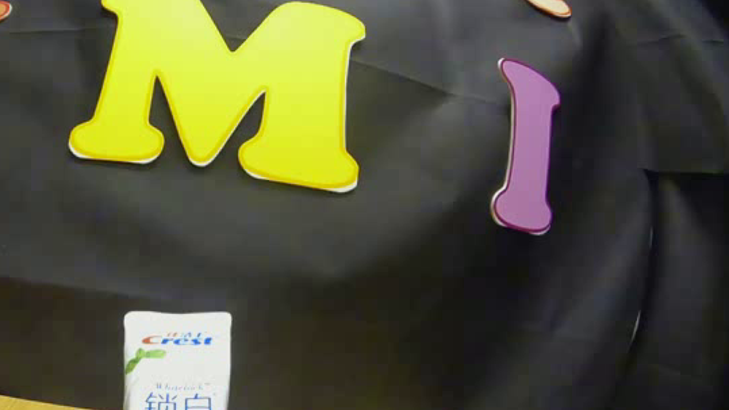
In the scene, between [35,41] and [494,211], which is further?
[494,211]

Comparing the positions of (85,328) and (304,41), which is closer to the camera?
(85,328)

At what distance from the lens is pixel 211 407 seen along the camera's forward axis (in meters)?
0.109

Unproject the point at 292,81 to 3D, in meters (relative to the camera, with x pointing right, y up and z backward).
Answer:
(-0.078, 0.180, -0.538)

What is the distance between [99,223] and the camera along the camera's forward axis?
40.1 cm

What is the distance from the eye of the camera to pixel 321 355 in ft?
1.675

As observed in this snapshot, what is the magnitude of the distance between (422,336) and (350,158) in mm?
286

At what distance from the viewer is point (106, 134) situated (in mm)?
421

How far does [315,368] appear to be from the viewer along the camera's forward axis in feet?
1.660

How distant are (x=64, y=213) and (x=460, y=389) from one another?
612 mm

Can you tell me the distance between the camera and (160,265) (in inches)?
16.72

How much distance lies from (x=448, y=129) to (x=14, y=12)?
62.6cm

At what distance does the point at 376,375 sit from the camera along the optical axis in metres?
0.550

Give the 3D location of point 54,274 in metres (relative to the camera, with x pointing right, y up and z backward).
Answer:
(-0.324, -0.074, -0.366)

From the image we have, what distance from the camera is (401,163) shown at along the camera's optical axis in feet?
1.943

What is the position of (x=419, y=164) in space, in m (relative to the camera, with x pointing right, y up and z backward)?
(0.080, 0.065, -0.606)

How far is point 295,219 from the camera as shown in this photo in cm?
50.8

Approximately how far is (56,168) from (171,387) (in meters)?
0.410

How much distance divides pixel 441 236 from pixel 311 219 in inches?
7.74

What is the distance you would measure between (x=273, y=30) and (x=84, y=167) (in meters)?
0.323
